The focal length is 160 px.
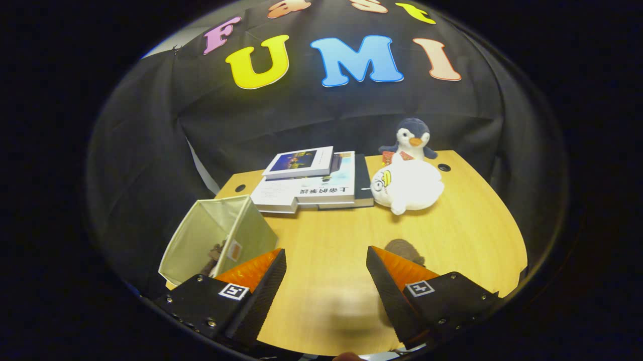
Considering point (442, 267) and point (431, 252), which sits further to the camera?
point (431, 252)

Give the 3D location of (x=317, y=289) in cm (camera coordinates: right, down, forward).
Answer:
(-1.8, 24.9, 26.1)

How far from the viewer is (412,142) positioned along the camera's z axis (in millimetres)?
385

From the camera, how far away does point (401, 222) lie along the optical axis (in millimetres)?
362

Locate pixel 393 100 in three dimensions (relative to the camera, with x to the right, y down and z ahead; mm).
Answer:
(265, -376, 516)

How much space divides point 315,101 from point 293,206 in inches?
18.49

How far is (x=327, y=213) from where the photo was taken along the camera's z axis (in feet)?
1.46

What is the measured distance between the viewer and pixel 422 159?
16.32 inches

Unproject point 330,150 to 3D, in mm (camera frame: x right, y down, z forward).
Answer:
(16, -127, 543)

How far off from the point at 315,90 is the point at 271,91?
0.600 feet

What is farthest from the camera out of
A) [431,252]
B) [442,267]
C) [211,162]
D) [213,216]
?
[211,162]

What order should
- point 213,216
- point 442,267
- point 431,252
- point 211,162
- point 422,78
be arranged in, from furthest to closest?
point 211,162, point 422,78, point 213,216, point 431,252, point 442,267

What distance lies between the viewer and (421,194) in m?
0.33

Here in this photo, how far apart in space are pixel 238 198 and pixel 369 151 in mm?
575

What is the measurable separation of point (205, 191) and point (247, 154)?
401mm

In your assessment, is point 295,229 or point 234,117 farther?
point 234,117

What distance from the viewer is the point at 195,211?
1.051 feet

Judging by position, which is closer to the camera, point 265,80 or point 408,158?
point 408,158

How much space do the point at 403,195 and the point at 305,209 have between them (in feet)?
0.92

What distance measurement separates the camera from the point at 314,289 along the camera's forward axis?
0.26 m

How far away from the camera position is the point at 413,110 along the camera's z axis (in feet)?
1.72

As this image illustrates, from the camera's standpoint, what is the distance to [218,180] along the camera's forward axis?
0.82m

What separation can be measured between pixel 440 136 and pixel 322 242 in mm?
698
